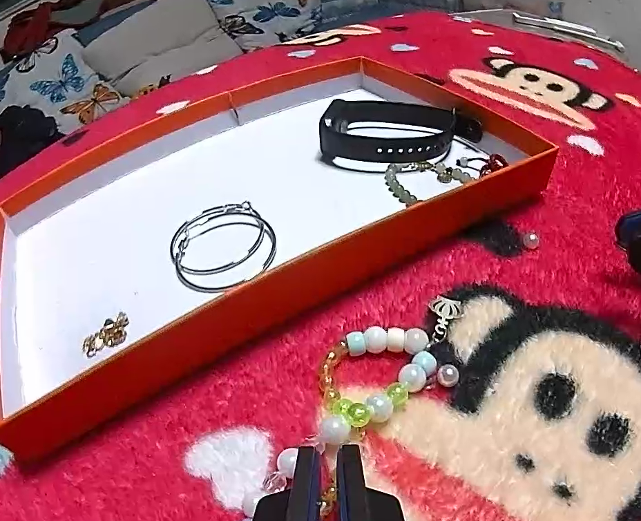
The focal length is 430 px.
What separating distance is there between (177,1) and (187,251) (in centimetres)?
178.4

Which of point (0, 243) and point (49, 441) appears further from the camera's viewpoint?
point (0, 243)

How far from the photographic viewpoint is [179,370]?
0.15m

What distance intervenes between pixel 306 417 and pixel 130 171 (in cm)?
22.4

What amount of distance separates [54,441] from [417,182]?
0.715 feet

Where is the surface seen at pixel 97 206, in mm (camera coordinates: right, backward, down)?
(-147, -254, -42)

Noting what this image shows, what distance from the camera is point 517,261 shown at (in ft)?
0.61

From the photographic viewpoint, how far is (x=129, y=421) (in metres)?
0.14

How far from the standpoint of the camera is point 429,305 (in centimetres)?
16.9

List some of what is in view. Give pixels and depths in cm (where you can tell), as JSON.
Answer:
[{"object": "black watch band", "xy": [385, 140]}, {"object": "small gold earring", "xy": [107, 334], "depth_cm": 17.3}, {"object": "orange tray", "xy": [260, 309], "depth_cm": 15.5}, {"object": "multicoloured bead bracelet", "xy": [385, 372]}]

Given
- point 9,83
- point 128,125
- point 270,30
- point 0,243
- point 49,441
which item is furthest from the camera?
point 270,30

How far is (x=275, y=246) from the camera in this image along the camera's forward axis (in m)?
0.20

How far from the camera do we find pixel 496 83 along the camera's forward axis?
0.36 m

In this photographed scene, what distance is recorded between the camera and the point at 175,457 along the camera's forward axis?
0.13 metres

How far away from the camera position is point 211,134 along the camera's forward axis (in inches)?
11.70

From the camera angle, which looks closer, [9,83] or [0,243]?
[0,243]

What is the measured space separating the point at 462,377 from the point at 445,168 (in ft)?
0.45

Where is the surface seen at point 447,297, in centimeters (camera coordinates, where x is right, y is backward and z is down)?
(5.3, -17.2, 1.4)
